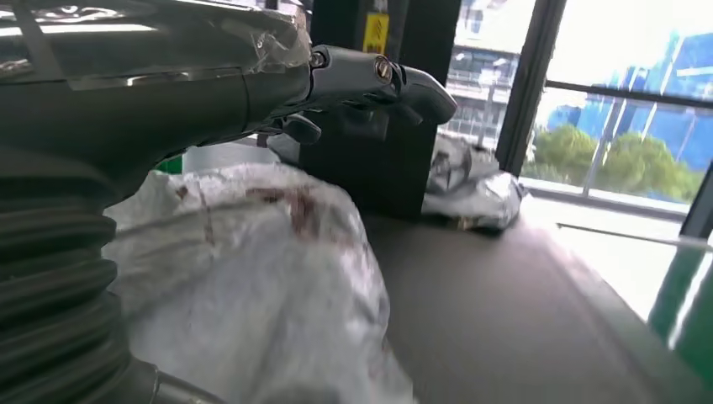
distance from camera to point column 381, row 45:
35.9 cm
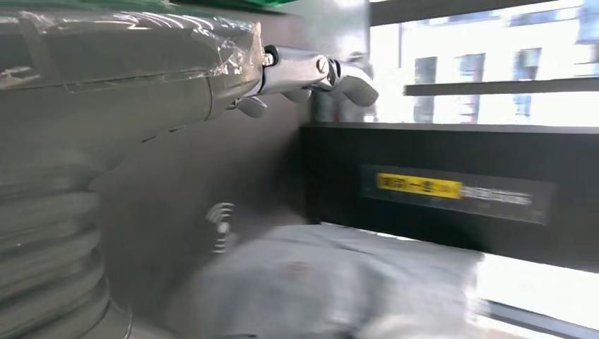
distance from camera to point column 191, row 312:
29.7 cm
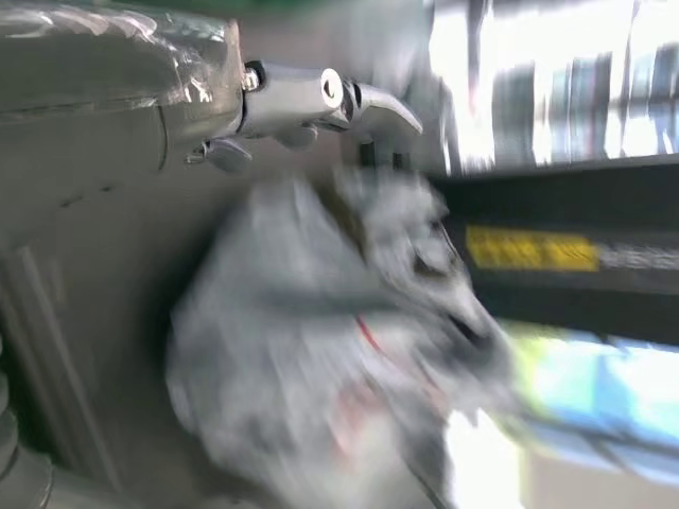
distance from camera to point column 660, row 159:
32.9 cm
